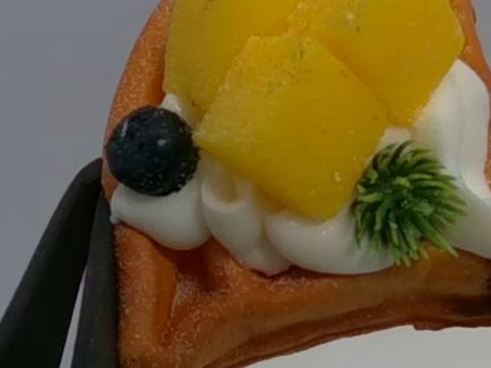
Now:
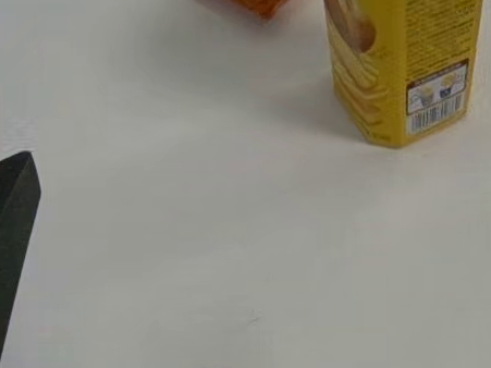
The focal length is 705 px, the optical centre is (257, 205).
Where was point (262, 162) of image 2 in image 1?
out of view
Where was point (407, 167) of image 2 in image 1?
out of view
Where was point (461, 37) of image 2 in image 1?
out of view
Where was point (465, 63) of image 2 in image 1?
out of view
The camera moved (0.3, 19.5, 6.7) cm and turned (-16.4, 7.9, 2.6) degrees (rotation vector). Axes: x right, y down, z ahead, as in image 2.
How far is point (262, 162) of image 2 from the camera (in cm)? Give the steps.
Same point in image 1: out of view, so can't triangulate
Estimated depth ≈ 37.6 cm
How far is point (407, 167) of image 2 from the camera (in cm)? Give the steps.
Same point in image 1: out of view, so can't triangulate
Estimated depth ≈ 36.0 cm
